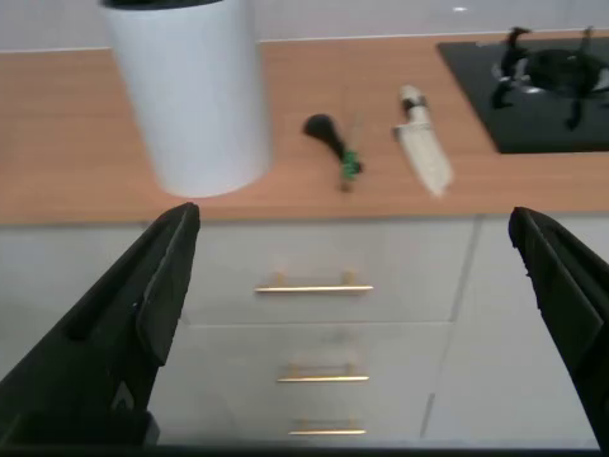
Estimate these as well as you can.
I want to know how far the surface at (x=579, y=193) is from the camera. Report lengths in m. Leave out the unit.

0.44

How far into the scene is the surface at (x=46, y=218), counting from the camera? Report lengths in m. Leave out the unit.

0.46

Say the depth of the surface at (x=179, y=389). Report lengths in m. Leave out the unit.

0.78

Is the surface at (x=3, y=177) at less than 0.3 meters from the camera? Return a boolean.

False

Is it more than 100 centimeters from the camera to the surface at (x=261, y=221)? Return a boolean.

False

